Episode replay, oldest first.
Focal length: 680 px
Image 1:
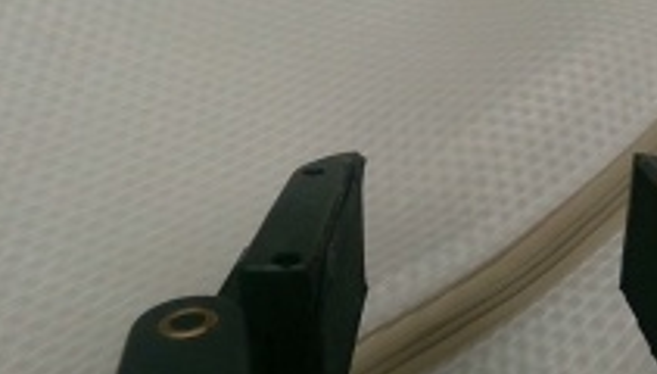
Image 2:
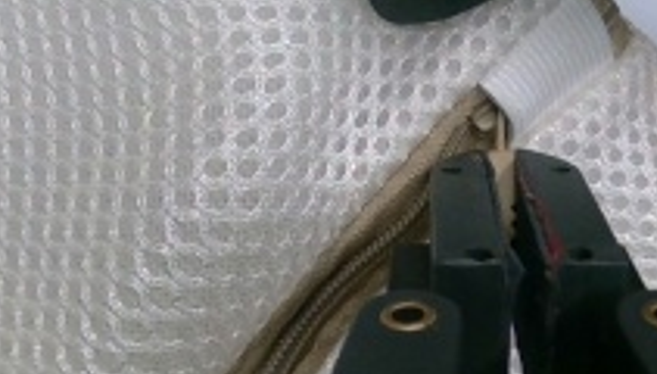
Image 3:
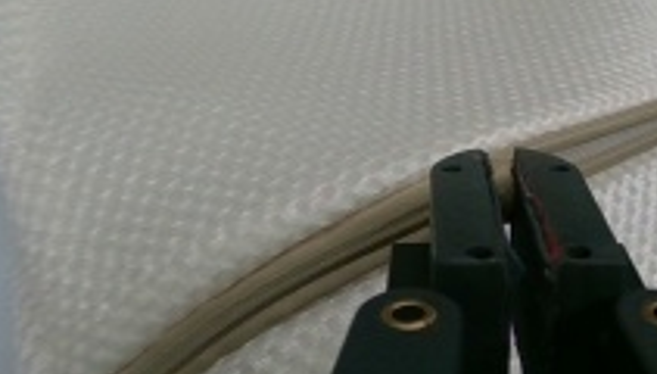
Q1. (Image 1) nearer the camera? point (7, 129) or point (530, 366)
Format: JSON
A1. {"estimate": "point (530, 366)"}

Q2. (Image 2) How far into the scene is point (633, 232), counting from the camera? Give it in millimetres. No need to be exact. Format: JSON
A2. {"estimate_mm": 143}

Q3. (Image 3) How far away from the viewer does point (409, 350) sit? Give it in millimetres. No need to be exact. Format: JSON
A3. {"estimate_mm": 67}

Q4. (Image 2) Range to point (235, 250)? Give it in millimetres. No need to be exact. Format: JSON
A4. {"estimate_mm": 142}

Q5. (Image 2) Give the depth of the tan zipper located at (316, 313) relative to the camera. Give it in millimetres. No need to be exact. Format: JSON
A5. {"estimate_mm": 135}

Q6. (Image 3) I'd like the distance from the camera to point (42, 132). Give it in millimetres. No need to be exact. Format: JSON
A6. {"estimate_mm": 173}

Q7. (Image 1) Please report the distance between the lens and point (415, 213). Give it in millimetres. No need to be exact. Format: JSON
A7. {"estimate_mm": 171}

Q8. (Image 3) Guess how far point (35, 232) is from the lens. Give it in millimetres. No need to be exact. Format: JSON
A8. {"estimate_mm": 148}

